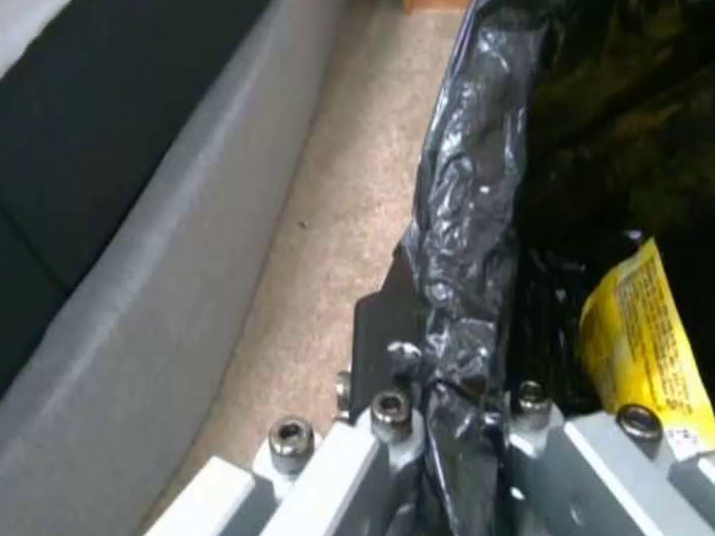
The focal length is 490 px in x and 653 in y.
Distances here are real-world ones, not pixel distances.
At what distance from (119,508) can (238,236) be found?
240mm

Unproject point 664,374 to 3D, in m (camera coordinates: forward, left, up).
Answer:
(0.226, -0.145, -0.038)

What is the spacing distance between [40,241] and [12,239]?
20 mm

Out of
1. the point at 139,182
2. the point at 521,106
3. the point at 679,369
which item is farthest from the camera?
the point at 139,182

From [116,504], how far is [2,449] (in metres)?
0.13

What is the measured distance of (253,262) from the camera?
60.7 centimetres

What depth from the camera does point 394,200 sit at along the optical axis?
667 millimetres

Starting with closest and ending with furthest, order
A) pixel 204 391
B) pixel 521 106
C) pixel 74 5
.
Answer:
pixel 521 106
pixel 74 5
pixel 204 391

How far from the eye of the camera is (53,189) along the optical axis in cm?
37.2

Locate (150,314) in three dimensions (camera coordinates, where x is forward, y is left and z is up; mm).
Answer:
(430, 182, -31)

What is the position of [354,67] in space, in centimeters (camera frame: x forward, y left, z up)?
(86.4, 0.5, 26.3)

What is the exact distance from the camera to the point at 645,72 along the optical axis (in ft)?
0.60

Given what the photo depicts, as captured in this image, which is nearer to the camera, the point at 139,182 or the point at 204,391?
the point at 139,182

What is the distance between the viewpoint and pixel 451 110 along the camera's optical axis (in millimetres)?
115

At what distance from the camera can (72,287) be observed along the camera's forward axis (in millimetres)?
397

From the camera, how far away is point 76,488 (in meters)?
0.40

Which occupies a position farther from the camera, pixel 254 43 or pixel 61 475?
pixel 254 43

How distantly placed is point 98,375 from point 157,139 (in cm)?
17.4

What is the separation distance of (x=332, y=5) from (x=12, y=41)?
61.5 cm

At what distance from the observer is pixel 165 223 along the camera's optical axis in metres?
0.44

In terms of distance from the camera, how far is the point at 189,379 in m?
0.50

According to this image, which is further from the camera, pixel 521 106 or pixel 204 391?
pixel 204 391

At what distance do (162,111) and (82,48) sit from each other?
0.308ft
